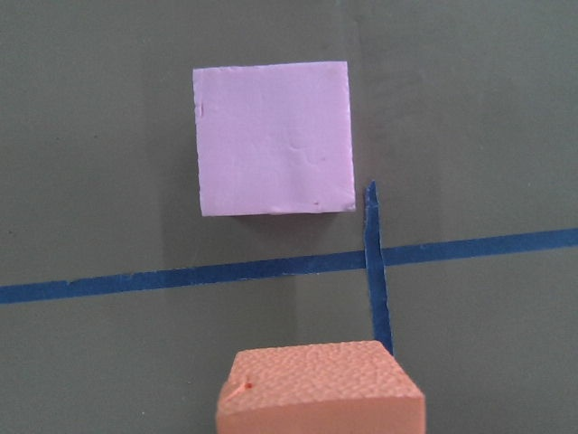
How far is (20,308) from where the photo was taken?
0.23m

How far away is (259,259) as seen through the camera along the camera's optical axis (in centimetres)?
22.8

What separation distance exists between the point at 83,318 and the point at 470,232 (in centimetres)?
21.6

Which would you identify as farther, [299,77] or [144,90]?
[144,90]

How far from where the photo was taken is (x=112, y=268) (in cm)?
22.9

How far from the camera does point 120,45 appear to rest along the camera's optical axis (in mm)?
227

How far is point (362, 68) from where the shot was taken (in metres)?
0.23

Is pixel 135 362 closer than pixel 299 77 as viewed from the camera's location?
No

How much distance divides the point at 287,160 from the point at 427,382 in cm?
14.8

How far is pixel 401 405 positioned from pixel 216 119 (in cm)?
12.1

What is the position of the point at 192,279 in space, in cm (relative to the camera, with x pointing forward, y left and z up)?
(22.9, 5.2, -3.3)

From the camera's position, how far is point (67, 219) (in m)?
0.23

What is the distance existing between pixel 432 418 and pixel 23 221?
0.25 meters

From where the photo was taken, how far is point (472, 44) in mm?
224

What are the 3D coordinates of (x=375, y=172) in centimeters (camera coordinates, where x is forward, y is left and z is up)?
(22.6, -4.7, 2.5)

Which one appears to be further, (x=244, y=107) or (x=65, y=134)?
(x=65, y=134)

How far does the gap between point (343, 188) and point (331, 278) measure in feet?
0.24

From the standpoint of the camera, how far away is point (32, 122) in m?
0.23

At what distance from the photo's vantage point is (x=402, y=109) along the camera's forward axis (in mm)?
225

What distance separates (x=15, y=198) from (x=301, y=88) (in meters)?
0.17

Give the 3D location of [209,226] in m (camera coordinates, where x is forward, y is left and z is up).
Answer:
(0.228, 0.044, -0.004)
